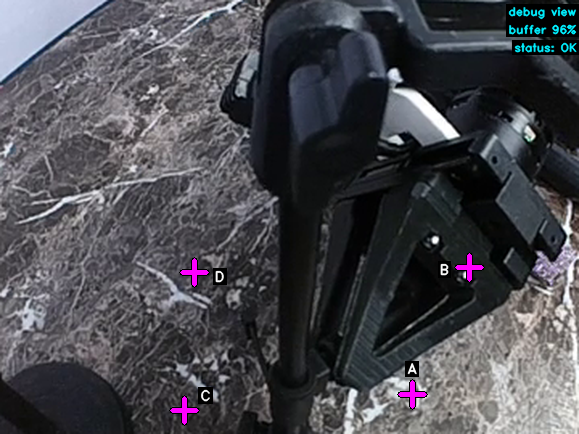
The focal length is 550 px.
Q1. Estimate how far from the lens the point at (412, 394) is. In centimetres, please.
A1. About 35.8 centimeters from the camera.

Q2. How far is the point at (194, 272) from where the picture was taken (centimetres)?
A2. Close to 41.5 centimeters.

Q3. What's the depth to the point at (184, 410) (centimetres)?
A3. It's roughly 34.8 centimeters from the lens.

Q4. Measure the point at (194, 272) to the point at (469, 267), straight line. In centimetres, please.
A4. Around 25.2 centimeters, point to point.

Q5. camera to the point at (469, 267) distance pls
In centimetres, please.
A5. The point at (469, 267) sits about 20.9 centimeters away.

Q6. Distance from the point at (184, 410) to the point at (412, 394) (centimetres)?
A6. Approximately 15.6 centimeters.

